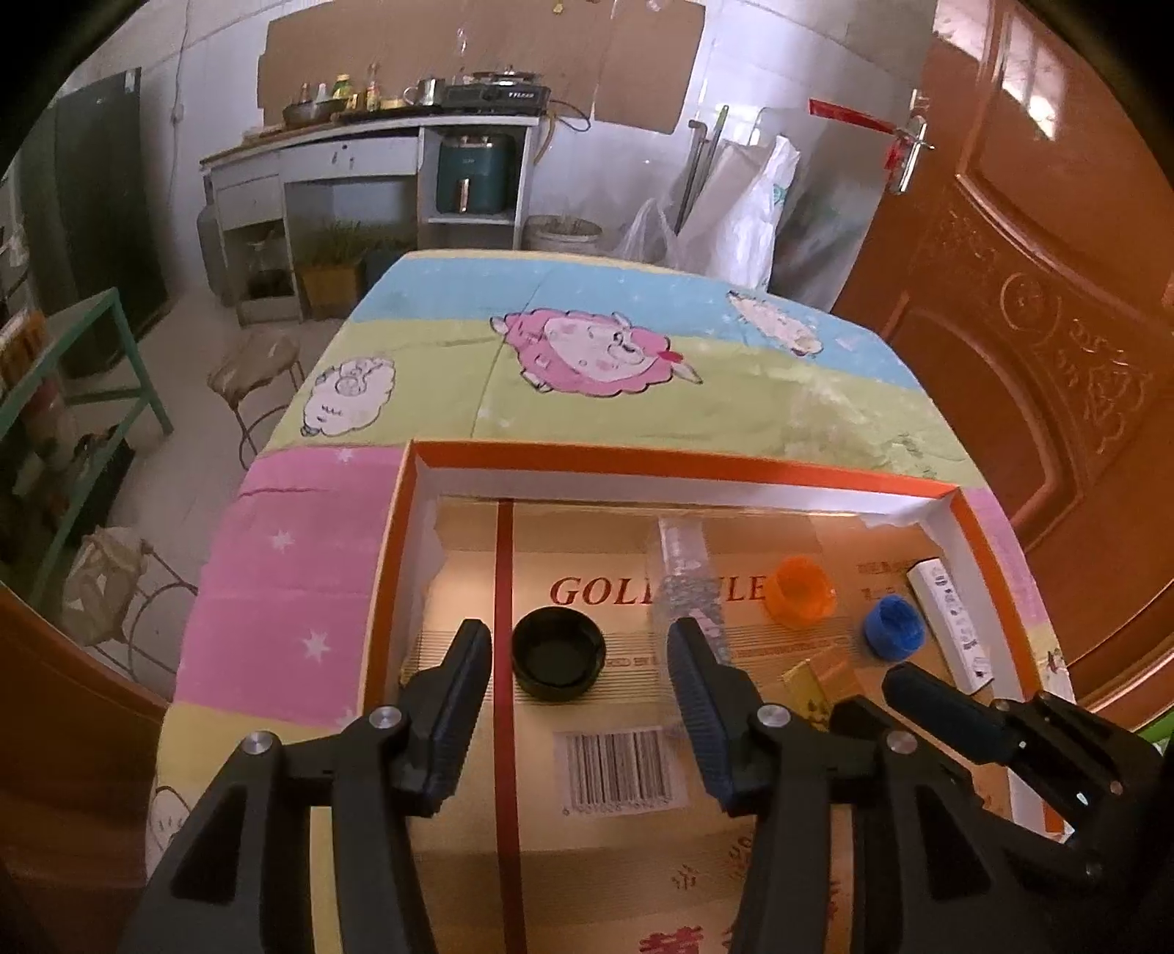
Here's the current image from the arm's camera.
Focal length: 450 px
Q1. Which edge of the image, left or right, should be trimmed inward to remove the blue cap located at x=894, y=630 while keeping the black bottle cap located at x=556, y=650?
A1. Right

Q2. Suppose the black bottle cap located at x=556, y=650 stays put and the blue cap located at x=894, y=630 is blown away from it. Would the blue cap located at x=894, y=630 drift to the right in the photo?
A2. Yes

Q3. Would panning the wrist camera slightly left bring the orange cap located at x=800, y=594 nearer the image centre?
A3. No

